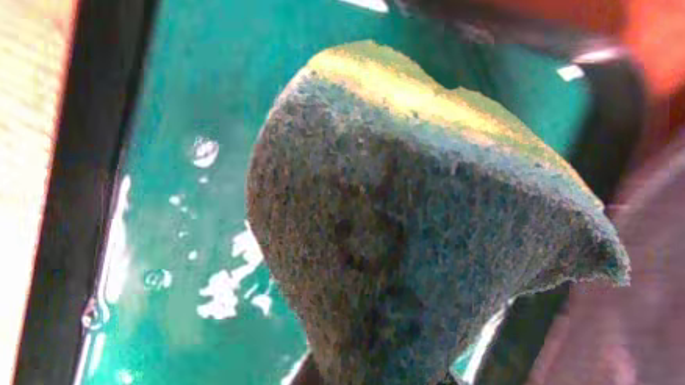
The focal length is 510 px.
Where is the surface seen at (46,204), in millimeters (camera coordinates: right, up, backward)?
(-108, -4, -191)

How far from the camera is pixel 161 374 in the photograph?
24.5 centimetres

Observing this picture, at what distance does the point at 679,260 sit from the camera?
0.207 m

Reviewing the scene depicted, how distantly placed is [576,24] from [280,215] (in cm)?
16.9

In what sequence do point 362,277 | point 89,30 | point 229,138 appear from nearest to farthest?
point 362,277 < point 89,30 < point 229,138

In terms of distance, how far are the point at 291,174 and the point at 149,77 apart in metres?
0.159

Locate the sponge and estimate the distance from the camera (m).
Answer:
(416, 254), 0.068 m

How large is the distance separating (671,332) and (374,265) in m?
0.213

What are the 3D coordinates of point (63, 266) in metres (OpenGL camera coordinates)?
(-0.112, -0.030, -0.212)

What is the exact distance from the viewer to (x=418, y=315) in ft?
0.230

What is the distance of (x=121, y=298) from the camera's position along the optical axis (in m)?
0.235

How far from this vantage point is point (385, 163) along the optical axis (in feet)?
0.215

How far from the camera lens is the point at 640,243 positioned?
20.5 centimetres

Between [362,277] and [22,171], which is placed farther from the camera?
[22,171]

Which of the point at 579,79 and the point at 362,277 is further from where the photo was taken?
the point at 579,79

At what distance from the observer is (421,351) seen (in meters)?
0.072

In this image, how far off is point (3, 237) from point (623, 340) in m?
0.281

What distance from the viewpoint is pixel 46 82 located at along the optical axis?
21.6 centimetres
